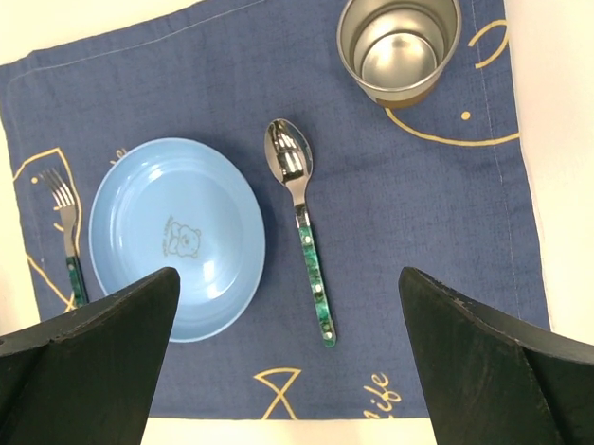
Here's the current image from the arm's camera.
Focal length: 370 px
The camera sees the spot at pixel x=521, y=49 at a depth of 0.29 meters.
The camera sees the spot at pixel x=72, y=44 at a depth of 0.40 meters.
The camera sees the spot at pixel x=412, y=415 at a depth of 0.33 meters.
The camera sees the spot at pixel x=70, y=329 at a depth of 0.08 meters.
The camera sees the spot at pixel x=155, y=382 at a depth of 0.13 meters.
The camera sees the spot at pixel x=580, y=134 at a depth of 0.28 meters.
